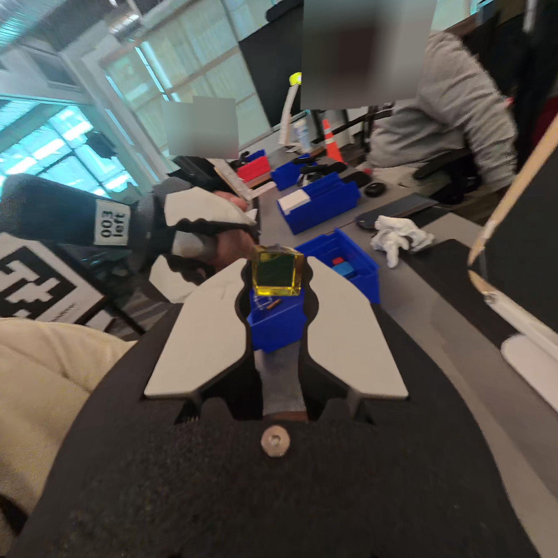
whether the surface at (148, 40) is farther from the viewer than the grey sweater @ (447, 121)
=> yes
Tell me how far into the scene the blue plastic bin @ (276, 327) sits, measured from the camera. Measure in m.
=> around 0.458 meters
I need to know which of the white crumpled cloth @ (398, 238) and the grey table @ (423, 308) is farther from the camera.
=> the white crumpled cloth
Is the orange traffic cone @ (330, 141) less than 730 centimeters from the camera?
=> yes
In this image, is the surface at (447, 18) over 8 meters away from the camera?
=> no
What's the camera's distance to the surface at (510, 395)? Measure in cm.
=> around 29.3 centimeters
